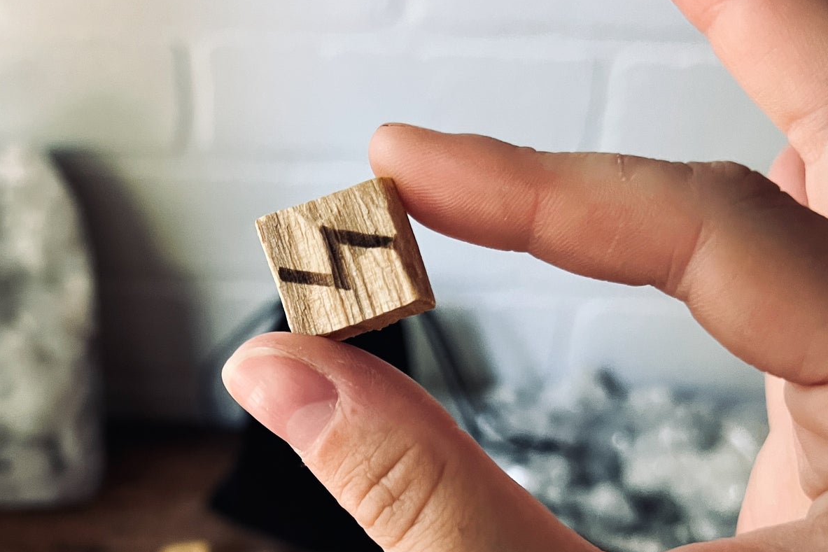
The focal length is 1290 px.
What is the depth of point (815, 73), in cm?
18.3
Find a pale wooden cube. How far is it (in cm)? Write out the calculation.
Location: (346, 262)
Endpoints: (262, 247), (427, 276)
Apparent span = sqrt((427 - 262)^2 + (276 - 247)^2) = 168 px
Physical span: about 2.1 cm
Distance from the camera = focal length * physical span / apparent span = 1290 * 2.1 / 168 = 16.1 cm
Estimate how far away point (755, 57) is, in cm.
18.4
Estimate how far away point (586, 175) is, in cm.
17.5
